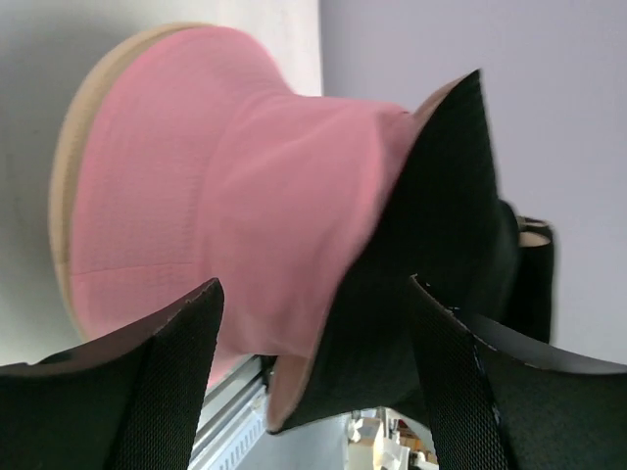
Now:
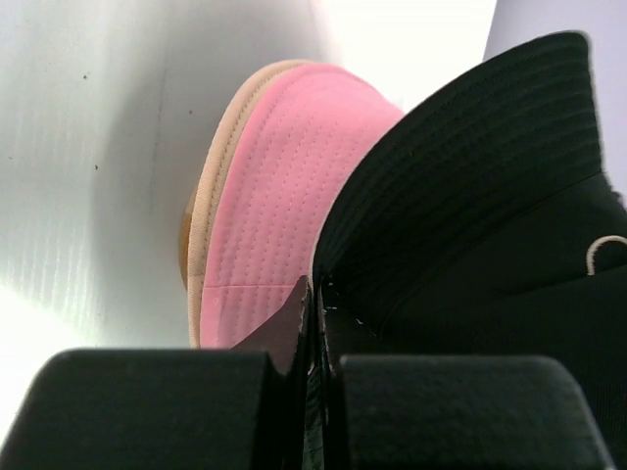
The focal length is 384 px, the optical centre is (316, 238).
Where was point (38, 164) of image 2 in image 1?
out of view
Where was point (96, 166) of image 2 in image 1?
out of view
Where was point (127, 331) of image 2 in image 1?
[26, 340]
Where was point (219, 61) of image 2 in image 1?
[50, 84]
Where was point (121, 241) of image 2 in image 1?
out of view
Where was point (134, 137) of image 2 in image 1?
out of view
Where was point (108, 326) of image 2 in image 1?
[4, 339]
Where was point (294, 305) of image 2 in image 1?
on the gripper
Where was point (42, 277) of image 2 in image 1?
out of view
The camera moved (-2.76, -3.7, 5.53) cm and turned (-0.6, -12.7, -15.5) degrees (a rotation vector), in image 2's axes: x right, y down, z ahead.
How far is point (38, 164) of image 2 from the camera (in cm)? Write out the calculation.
Match in image 1: out of view, so can't triangulate
Depth: about 17.0 cm
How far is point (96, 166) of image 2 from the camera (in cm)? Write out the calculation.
Match in image 1: out of view, so can't triangulate
Depth: about 19.1 cm
